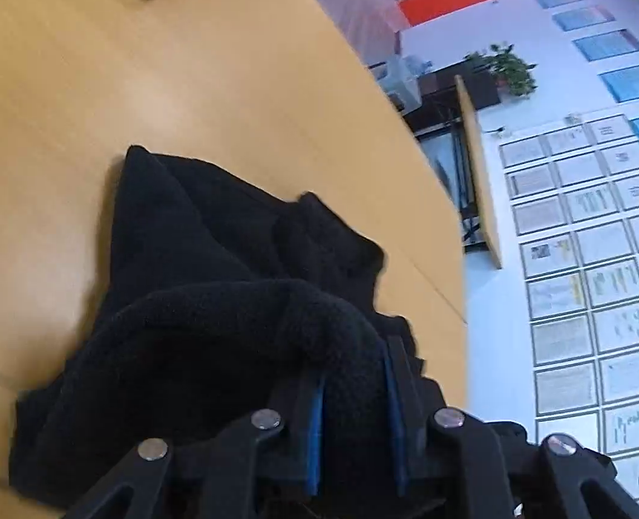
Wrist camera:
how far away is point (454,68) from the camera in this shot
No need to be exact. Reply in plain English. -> Close to 8 ft.
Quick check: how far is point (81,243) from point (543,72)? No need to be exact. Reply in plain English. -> ~11 ft
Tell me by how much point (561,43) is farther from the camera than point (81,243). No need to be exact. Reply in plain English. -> 7 ft.
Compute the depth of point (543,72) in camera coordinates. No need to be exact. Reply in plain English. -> I'd say 8 ft.
